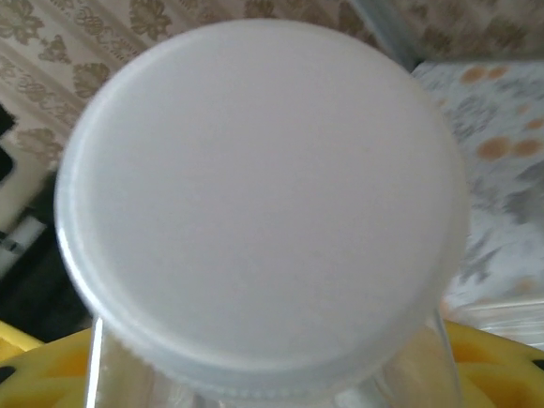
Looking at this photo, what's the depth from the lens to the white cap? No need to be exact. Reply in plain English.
That's 54 millimeters.
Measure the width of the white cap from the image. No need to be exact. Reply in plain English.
I'd put it at 61 millimeters.
